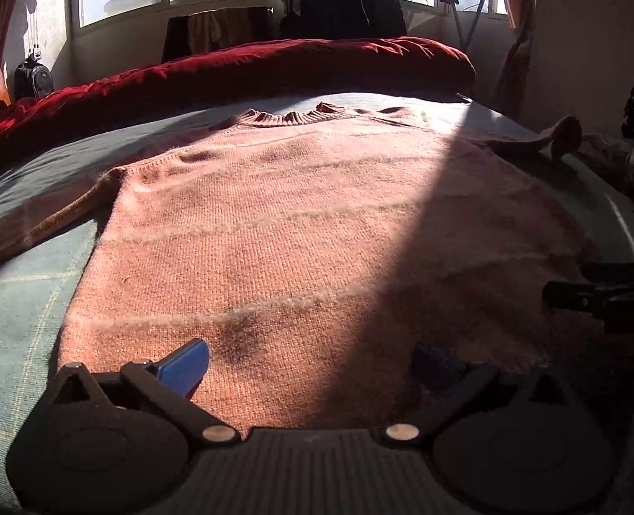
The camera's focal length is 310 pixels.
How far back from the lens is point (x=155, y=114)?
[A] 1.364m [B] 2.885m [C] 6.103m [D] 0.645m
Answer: D
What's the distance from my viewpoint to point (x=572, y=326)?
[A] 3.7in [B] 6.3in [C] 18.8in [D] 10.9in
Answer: B
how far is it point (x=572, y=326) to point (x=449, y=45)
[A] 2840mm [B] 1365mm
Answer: A
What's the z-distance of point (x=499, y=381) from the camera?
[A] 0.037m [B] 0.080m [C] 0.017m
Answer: B
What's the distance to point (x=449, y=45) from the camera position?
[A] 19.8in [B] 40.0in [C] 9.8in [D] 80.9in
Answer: D
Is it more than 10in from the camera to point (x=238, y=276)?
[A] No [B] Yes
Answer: A
